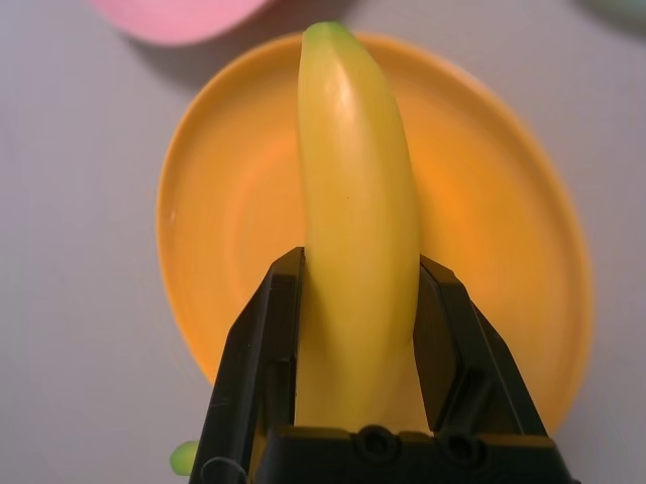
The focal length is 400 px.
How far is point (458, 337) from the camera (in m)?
0.089
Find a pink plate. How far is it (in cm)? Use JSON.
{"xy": [167, 22], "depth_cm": 18.5}
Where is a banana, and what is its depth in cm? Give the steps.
Position in the image: (361, 239)
Opposite edges: (307, 226), (417, 226)
Apparent span = 417 - 307 = 110 px
Actual span: about 2.9 cm
Distance = focal length * actual span / apparent span = 400 * 2.9 / 110 = 10.5 cm
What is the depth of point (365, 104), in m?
0.096
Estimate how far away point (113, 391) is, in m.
0.316
